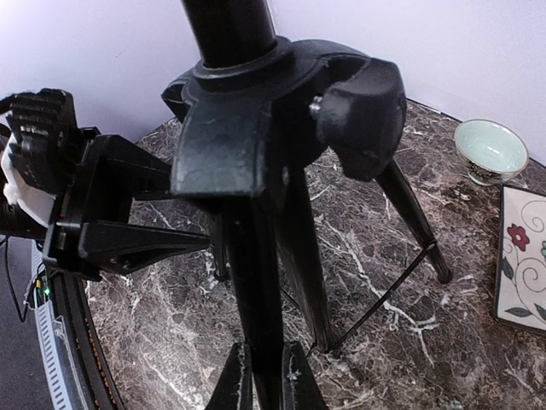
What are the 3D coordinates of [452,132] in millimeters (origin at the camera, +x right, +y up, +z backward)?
(337, 132, -441)

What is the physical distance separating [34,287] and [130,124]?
1.549ft

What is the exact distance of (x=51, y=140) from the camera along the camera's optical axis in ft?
0.305

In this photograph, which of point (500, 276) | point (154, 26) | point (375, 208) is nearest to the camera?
point (500, 276)

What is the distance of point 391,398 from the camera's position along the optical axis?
231mm

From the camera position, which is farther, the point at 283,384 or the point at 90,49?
the point at 90,49

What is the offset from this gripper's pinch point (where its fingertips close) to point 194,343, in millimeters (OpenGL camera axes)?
(-87, -115, -228)

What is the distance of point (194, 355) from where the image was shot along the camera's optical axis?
31.1 cm

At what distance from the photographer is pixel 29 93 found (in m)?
0.088

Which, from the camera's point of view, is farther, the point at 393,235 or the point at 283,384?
the point at 393,235

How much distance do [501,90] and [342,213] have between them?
1.213ft

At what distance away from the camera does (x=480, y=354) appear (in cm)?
22.5

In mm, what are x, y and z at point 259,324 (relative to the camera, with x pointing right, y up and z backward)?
(-1, -33, -78)

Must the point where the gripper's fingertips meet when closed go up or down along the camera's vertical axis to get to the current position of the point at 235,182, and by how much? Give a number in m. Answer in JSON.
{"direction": "up", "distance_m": 0.056}

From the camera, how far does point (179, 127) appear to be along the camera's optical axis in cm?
67.2

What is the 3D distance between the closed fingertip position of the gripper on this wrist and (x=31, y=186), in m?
0.132

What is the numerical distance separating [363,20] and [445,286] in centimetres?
54.3

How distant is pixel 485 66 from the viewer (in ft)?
1.202

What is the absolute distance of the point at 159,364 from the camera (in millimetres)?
312

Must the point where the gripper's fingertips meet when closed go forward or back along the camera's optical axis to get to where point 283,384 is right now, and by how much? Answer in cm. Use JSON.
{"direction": "back", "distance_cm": 2.7}

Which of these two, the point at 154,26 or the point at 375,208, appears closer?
the point at 375,208

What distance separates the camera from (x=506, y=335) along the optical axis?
0.742 feet

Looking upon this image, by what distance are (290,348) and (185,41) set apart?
79.2cm

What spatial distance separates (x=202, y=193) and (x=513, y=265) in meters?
0.381

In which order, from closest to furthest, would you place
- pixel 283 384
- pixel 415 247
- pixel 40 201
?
pixel 283 384 → pixel 40 201 → pixel 415 247

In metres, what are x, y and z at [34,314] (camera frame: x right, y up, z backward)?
(-0.426, -0.200, -0.398)

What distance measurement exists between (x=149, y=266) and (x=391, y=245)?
34.4 cm
